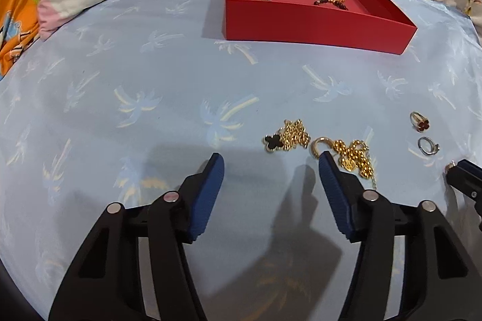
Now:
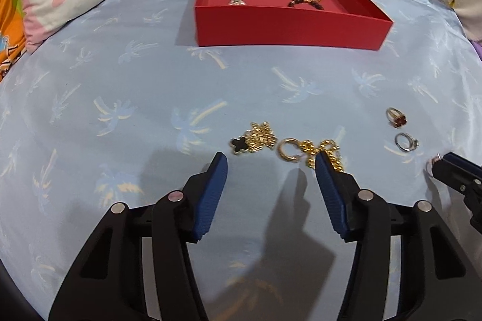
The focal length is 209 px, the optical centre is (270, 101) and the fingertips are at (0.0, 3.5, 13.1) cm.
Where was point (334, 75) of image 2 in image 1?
[361, 76]
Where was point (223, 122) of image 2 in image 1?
[255, 118]
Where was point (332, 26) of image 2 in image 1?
[357, 27]
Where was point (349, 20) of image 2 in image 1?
[374, 22]
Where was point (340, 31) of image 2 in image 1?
[367, 33]
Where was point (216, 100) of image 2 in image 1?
[247, 95]
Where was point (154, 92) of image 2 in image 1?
[181, 84]
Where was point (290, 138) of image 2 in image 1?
[322, 137]
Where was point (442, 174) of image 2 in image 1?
[455, 180]
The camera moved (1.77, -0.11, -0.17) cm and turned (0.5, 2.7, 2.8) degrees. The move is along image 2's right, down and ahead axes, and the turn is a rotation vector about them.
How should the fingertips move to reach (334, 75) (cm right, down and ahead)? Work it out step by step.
Same point in image 1: (361, 76)
Lens distortion: too large to triangulate
Estimated depth ≈ 21.0 cm
Right of the camera ≈ 6.7 cm
Down from the camera ≈ -2.7 cm
Offset = (right, down, depth) − fingertips = (6.7, -2.7, 21.0) − (0.0, 3.5, 13.1) = (6.7, -6.2, 7.9) cm
Between the fingers? no
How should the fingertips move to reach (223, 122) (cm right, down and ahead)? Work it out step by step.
Same point in image 1: (255, 118)
Lens distortion: small
Corrected for the turn = (255, 118) rotated by (-0.5, -2.7, -2.8) degrees = (246, 121)
Shift in x = 246 − 223 = 23 px
Pixels from centre = 246 − 270 = -24 px
Depth = (focal length × move right − pixels from centre × move ahead) / shift = (209 × 1.77 − (-24) × (-0.17)) / 23 = (369.93 − 4.08) / 23 = 365.85 / 23 = 15.9 cm
Right of the camera ≈ -3.7 cm
Down from the camera ≈ 1.7 cm
Offset = (right, down, depth) − fingertips = (-3.7, 1.7, 15.9) − (0.0, 3.5, 13.1) = (-3.7, -1.8, 2.8) cm
Between the fingers? no
